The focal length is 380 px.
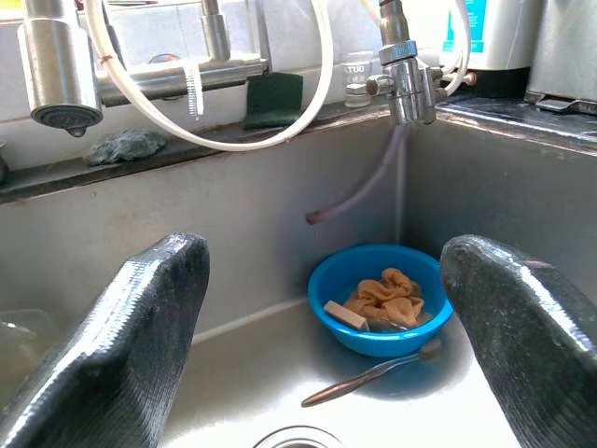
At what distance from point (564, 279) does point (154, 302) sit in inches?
3.02

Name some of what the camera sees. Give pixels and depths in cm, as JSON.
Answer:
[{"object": "utensil", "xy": [367, 375], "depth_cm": 39.1}]

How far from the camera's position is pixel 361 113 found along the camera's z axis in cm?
43.2

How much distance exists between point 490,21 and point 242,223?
0.339 m

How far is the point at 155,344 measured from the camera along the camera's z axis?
66mm

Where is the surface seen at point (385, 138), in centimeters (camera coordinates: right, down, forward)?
(10.1, -10.3, 45.0)

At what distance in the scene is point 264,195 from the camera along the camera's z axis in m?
0.417

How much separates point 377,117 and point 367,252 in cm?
17.0

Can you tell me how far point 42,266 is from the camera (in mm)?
347

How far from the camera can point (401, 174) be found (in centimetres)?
47.5

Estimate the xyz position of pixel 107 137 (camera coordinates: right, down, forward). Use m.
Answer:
(-0.190, -0.083, 0.359)

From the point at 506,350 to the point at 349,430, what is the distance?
0.324 m

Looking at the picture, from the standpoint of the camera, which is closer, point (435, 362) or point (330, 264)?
point (435, 362)

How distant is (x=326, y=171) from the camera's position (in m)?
0.436

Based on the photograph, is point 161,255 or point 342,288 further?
point 342,288

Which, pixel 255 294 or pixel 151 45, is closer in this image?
pixel 151 45

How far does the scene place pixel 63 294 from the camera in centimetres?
36.7

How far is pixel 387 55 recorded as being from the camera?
251mm
